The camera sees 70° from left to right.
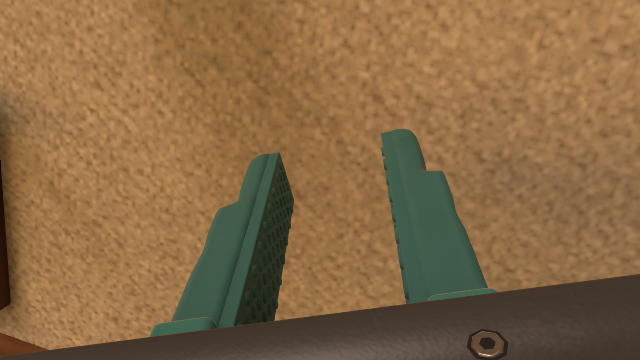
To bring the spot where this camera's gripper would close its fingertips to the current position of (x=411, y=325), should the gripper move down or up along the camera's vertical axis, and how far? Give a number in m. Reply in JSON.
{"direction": "down", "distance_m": 0.024}

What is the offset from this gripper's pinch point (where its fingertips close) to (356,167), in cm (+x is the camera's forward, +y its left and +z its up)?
(8.4, -1.4, 0.2)

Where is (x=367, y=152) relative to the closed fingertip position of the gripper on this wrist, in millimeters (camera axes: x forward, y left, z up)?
(80, -19, 10)

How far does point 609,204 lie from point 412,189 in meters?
0.15

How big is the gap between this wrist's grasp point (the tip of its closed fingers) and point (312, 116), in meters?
0.09

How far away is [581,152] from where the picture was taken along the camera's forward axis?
0.21 meters

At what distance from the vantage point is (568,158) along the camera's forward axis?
0.21m

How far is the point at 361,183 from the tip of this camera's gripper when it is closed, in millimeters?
88

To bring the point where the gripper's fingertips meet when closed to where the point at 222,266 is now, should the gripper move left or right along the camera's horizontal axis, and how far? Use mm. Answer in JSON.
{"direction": "left", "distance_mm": 27}

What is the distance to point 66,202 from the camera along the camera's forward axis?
0.29 meters

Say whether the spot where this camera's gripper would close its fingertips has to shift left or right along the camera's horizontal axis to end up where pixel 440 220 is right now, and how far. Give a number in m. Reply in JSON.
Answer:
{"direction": "right", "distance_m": 0.021}

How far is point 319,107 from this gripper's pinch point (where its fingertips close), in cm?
8.5

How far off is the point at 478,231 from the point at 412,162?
126 mm

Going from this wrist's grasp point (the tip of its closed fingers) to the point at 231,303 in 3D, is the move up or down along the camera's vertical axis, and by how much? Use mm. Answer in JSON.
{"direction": "down", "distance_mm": 29}

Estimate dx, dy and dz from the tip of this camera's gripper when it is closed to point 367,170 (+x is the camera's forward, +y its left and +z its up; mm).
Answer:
(83, -19, 1)

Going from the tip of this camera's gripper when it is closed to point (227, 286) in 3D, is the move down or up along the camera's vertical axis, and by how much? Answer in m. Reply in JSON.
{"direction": "down", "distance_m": 0.026}

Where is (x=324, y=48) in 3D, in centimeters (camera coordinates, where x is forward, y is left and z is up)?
(22.0, -0.2, 6.3)

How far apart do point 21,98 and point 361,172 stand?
0.20 metres

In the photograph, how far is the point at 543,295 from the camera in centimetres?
6.1

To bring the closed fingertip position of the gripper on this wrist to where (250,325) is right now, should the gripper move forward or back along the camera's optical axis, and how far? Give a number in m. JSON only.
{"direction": "back", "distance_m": 0.084}
